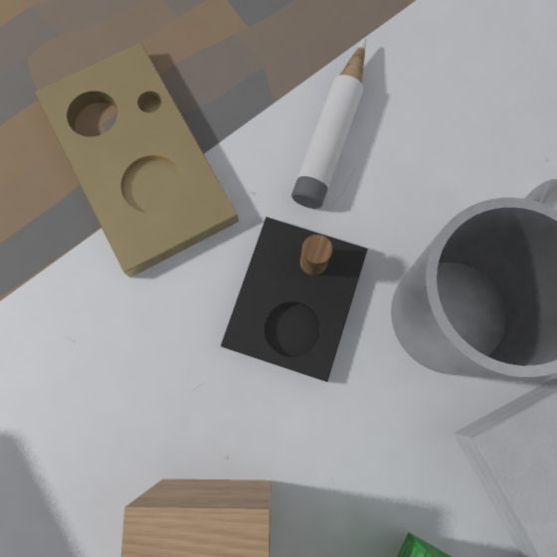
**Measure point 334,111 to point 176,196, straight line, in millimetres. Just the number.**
100

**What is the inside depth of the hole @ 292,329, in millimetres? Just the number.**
5

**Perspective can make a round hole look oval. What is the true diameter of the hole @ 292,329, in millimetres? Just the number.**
29

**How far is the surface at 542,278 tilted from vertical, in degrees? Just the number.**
3

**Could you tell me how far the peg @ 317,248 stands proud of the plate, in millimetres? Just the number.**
26

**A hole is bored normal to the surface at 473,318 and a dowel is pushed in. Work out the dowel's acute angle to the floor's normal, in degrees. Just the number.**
0

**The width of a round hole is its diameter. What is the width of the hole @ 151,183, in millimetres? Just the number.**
34

